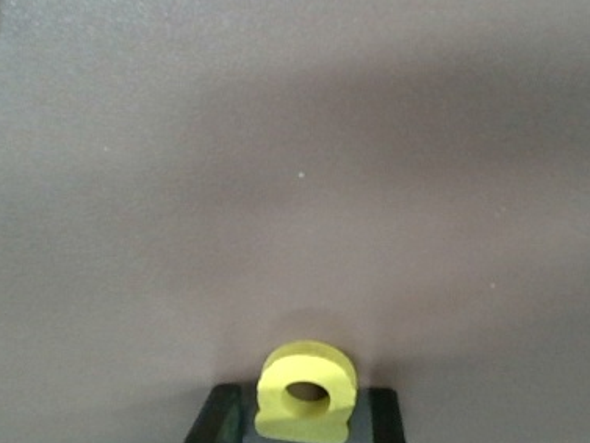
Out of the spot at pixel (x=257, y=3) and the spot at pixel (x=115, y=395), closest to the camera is the spot at pixel (x=257, y=3).
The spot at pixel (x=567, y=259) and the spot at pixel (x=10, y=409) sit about 14.7cm from each other.
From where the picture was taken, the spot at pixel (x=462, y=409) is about 15.5cm away.
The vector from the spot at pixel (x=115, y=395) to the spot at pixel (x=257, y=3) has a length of 10.4cm.
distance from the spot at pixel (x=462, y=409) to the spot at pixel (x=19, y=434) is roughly 11.7cm
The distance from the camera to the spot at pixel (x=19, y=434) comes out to 16.8cm.
